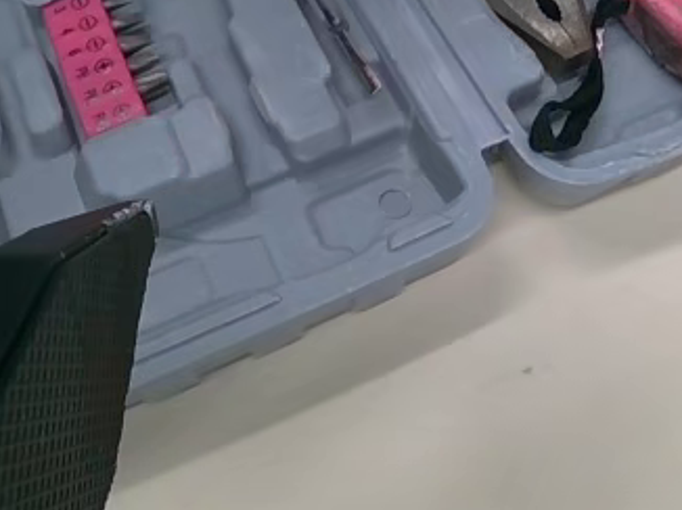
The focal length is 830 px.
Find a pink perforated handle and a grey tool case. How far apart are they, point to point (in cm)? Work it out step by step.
Pink perforated handle: at (107, 101), depth ≈ 20.6 cm
Grey tool case: at (312, 195), depth ≈ 20.5 cm
Offset across the image ≈ 5.6 cm
Depth offset = 20.6 - 20.5 = 0.1 cm
Distance = √(offset across the image² + depth offset²) = √(5.6² + 0.1²) = 5.6 cm
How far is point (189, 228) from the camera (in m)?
0.197
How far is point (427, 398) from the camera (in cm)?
18.2
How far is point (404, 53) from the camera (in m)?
0.211
